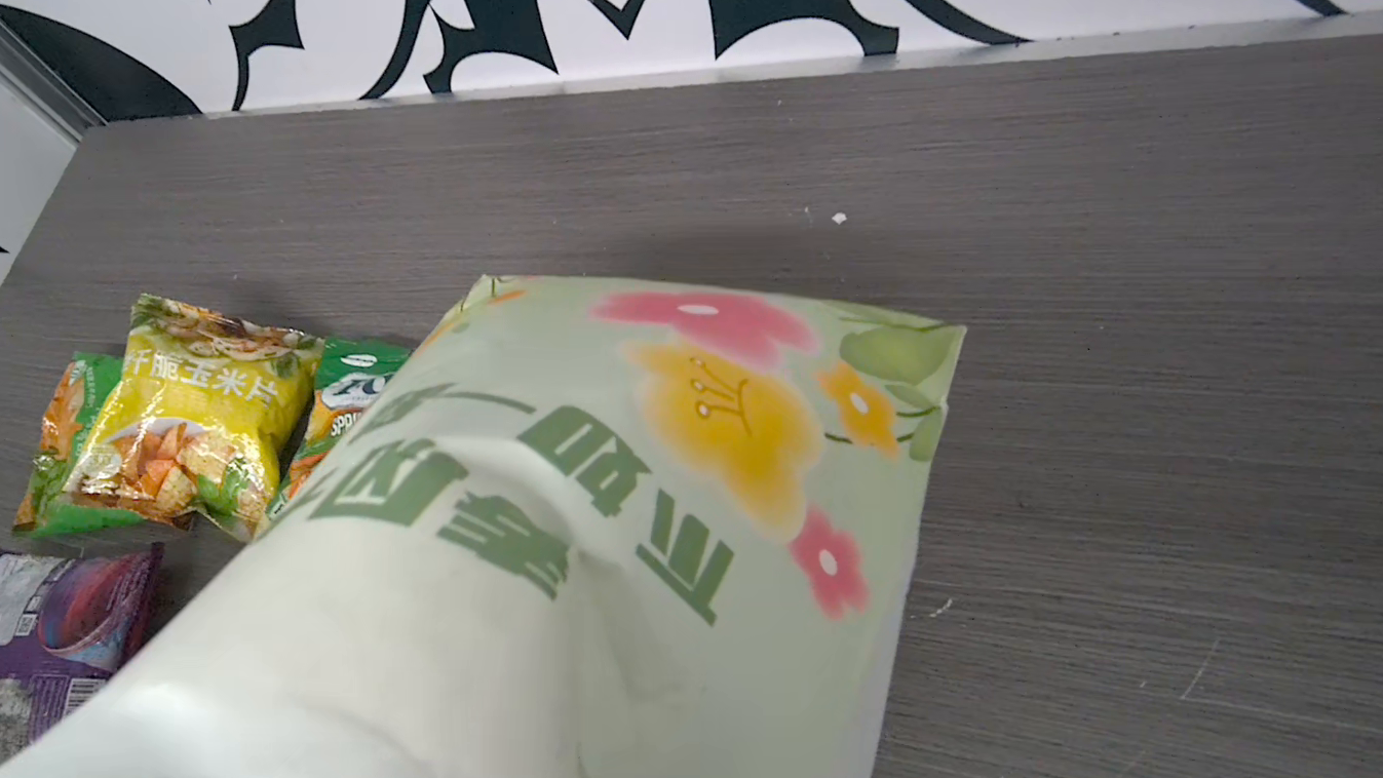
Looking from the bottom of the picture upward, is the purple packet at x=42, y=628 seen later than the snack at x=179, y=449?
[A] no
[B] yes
A
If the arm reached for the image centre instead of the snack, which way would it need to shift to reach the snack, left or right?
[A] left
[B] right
A
